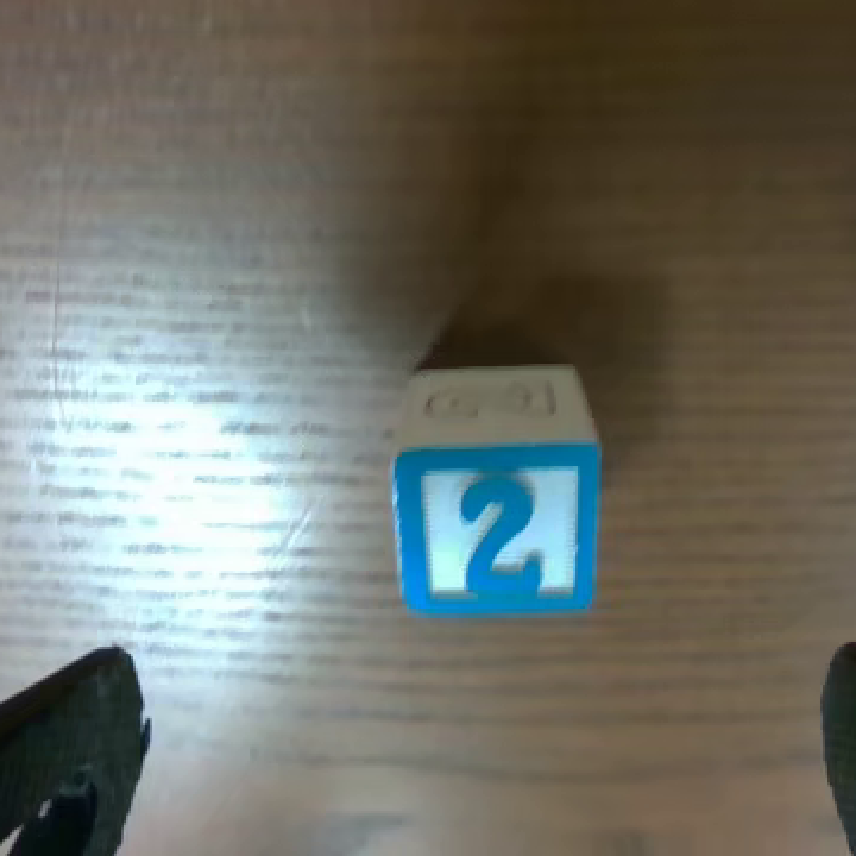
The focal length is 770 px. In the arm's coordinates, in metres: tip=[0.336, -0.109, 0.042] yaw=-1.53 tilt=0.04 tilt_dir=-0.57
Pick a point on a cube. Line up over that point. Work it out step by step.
Cube: at (495, 464)
Spot straight below the gripper: (466, 586)
Error right in the picture ≈ 0.004 m
Error up in the picture ≈ 0.021 m
Picture right, in the arm's axes = (cos(yaw), sin(yaw)) = (cos(-1.53), sin(-1.53)) = (0.041, -0.999)
Picture up, in the arm's axes = (-sin(yaw), cos(yaw)) = (0.999, 0.041)
Move = error right × picture right + error up × picture up = 0.004 × (0.041, -0.999) + 0.021 × (0.999, 0.041) = (0.021, -0.003) m
Target = tip + move = (0.336, -0.109) + (0.021, -0.003) = (0.357, -0.112) m
Length of the move = √(0.021² + (-0.003)²) = 0.021 m
Lined up before the move (within 0.02 m)? 0.021 ≥ 0.02, so no
